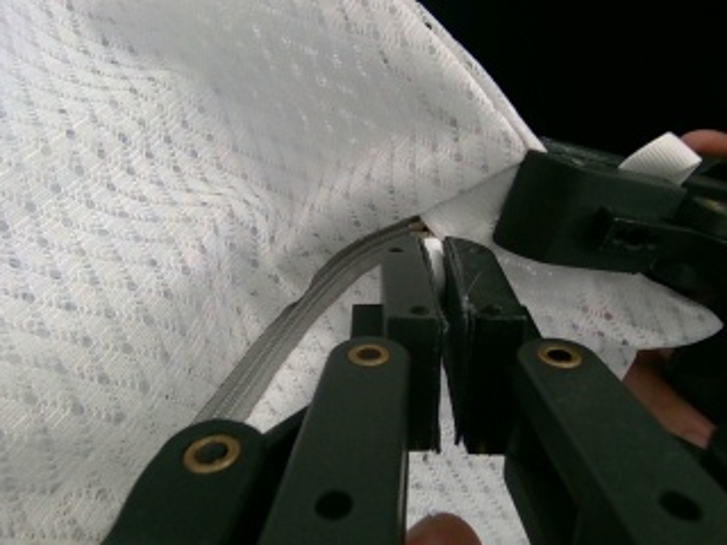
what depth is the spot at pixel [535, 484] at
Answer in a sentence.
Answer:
The depth is 65mm.
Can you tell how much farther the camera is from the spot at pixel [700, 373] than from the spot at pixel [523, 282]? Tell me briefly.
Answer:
25mm farther.
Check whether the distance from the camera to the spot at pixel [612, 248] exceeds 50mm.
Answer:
yes
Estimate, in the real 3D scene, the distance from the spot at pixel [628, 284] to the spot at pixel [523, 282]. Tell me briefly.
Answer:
Close to 28mm.
